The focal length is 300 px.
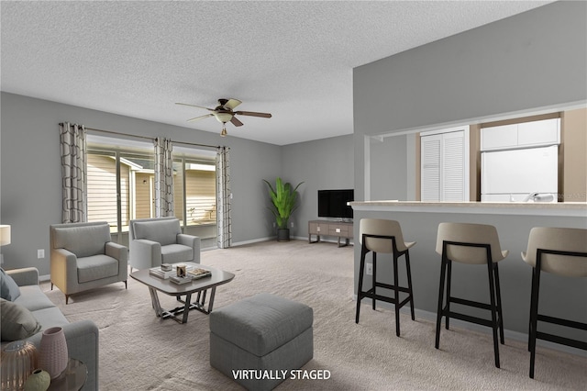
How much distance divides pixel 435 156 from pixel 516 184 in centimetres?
115

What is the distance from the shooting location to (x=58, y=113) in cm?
439

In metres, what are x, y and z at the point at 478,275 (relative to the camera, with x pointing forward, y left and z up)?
(2.54, -1.58, -0.69)

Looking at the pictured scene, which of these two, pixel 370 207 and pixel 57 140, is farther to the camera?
pixel 57 140

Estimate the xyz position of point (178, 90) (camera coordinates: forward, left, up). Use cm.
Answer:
(393, 152, 139)

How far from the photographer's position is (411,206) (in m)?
2.90

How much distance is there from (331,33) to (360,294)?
7.71 feet

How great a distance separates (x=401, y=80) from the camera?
3.02 m

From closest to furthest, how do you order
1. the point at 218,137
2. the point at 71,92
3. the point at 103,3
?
1. the point at 103,3
2. the point at 71,92
3. the point at 218,137

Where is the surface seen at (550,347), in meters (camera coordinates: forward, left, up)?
(2.23, -1.93, -1.14)

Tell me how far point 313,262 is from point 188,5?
161 inches

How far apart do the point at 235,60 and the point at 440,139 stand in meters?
3.40

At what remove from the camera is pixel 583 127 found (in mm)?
3689

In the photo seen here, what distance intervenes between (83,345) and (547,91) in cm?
349

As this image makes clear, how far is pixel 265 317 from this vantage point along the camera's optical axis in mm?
1882

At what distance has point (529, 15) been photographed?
7.64ft

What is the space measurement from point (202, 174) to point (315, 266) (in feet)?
11.5

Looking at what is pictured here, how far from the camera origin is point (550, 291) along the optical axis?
2.23 m

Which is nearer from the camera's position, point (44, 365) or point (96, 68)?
point (44, 365)

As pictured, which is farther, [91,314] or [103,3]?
[91,314]

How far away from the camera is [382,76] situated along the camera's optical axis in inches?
124

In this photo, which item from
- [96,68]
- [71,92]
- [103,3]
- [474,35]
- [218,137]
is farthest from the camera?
[218,137]

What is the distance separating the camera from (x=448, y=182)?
465cm
